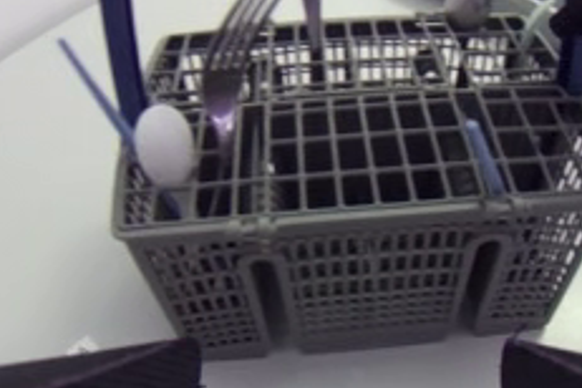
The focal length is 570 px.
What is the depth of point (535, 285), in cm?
28.2
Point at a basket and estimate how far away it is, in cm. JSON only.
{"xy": [346, 243], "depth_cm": 23.3}
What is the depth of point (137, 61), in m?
0.21
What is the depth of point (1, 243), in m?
0.35
